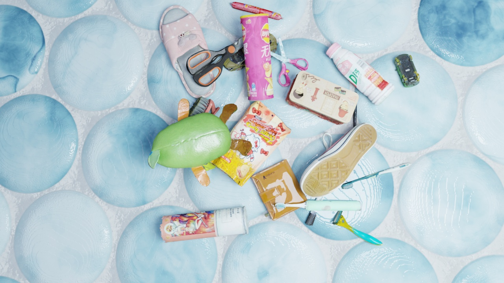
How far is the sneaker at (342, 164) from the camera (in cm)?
91.4
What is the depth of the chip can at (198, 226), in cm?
92.2
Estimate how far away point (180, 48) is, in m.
0.950
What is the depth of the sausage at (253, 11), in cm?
99.7
